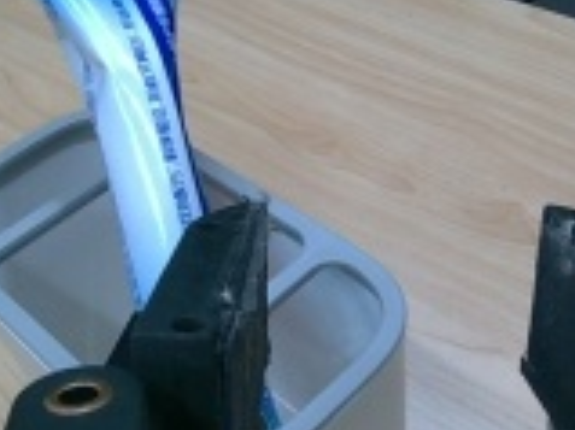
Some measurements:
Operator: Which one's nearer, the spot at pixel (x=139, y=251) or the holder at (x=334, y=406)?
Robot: holder at (x=334, y=406)
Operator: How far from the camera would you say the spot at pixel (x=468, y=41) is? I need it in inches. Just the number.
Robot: 18.6
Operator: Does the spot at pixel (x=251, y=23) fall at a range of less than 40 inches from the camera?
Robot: Yes
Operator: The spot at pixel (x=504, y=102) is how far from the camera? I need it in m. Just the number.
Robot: 0.428
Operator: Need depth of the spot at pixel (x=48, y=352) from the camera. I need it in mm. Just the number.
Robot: 201
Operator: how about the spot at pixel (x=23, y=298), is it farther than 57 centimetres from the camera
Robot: No
